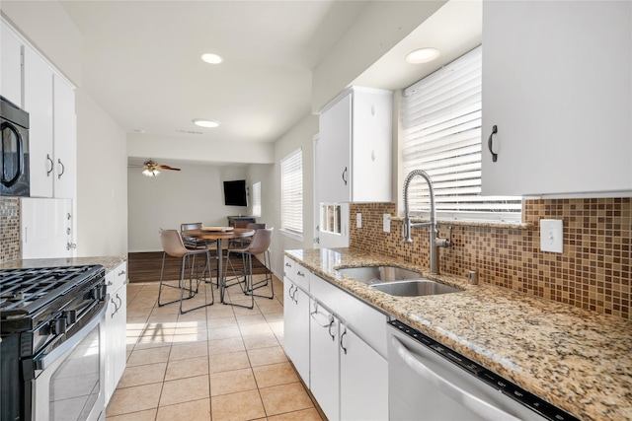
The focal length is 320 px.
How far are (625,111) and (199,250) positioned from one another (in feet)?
13.4

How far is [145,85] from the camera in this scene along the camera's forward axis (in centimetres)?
326

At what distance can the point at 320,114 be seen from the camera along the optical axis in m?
2.71

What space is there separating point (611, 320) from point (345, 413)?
1145mm

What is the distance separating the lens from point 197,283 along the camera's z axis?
483 centimetres

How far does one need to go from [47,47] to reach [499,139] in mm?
2318

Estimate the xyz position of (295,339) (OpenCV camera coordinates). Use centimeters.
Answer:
(-15, 94, 232)

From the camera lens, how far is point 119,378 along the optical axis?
2.20m

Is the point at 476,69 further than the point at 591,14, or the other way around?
the point at 476,69

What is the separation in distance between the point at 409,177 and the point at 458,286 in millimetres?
588

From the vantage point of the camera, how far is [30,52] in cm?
166

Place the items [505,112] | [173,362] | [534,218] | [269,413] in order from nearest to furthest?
[505,112] → [534,218] → [269,413] → [173,362]

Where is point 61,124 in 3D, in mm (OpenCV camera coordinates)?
(-1592, -538, 2000)

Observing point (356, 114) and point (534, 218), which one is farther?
point (356, 114)

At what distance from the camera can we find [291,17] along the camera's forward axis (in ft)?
6.70

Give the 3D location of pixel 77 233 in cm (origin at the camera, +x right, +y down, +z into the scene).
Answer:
(-239, 23, 320)

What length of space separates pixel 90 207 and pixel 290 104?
258 cm

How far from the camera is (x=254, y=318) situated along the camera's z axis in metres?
3.62

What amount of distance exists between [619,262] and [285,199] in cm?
473

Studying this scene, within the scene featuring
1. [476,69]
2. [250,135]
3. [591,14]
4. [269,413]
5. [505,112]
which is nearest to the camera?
[591,14]

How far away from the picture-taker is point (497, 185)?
108 cm

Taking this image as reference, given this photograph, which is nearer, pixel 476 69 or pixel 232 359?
pixel 476 69

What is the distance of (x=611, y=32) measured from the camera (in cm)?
77
